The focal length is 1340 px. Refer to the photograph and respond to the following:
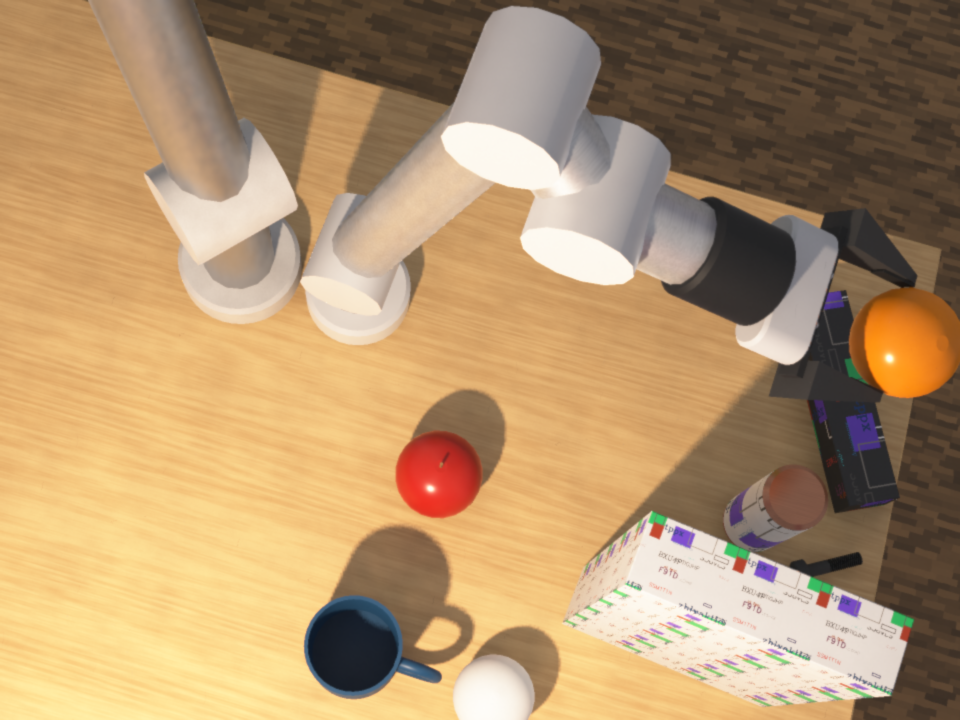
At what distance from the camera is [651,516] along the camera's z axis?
2.889ft

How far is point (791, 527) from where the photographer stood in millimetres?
1057

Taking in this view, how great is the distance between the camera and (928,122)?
2.33m

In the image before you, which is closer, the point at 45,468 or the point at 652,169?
the point at 652,169

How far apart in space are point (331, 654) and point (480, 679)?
136mm

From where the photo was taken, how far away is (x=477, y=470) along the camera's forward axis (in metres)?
1.13

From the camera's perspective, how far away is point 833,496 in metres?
1.19

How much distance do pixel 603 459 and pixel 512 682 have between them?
224 mm

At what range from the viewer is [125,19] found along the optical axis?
33.07 inches

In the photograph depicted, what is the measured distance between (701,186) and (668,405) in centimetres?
21.8

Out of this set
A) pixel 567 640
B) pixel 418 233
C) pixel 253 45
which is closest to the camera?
pixel 418 233

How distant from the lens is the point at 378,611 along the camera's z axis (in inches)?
42.98

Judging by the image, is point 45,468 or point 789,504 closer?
point 789,504

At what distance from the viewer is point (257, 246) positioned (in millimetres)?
1106

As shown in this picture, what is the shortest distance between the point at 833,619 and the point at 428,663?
39.0 centimetres

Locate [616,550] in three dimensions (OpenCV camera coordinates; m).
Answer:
(0.100, 0.140, 0.984)

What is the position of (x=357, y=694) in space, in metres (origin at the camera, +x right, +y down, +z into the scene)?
(-0.094, 0.257, 1.034)

